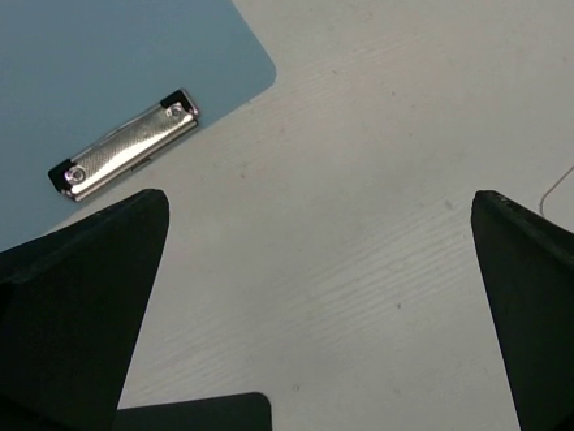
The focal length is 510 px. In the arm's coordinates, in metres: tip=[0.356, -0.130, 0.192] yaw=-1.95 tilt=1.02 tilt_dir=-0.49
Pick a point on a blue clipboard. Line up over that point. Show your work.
Blue clipboard: at (72, 7)
Going straight down, the gripper lands at: (283, 204)
Offset right in the image ≈ -0.139 m
Offset up in the image ≈ 0.129 m
Image right, in the arm's axes = (cos(yaw), sin(yaw)) = (cos(-1.95), sin(-1.95)) = (-0.370, -0.929)
Image up, in the arm's axes = (-sin(yaw), cos(yaw)) = (0.929, -0.370)
Move = offset right × image right + offset up × image up = -0.139 × (-0.370, -0.929) + 0.129 × (0.929, -0.370) = (0.171, 0.081) m
Goal = tip + move = (0.356, -0.130) + (0.171, 0.081) = (0.527, -0.049) m
Length of the move = √(0.171² + 0.081²) = 0.189 m
Lined up to begin with (within 0.02 m)? 0.189 ≥ 0.02, so no
